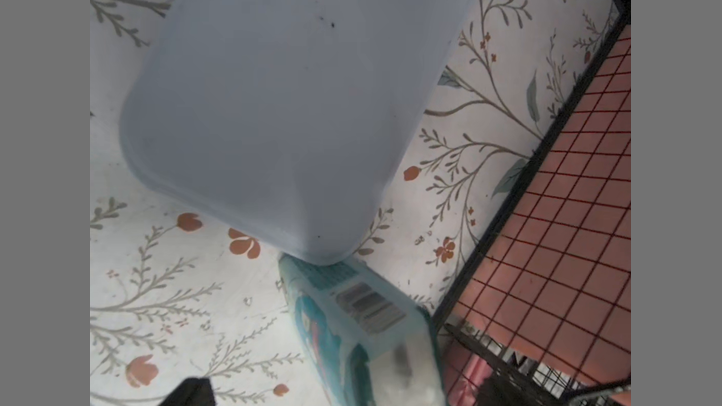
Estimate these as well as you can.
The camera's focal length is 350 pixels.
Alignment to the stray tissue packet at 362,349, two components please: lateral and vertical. right by 6 mm / up by 18 mm
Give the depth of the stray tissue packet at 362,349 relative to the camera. 86 mm
